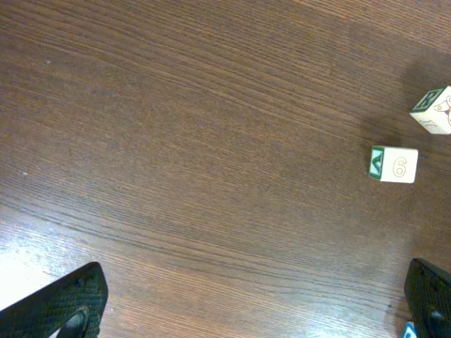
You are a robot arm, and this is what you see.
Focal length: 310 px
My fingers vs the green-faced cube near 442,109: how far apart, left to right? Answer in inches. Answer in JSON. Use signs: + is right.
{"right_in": 6.2}
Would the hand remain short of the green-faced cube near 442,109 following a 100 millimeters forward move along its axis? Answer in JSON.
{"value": true}
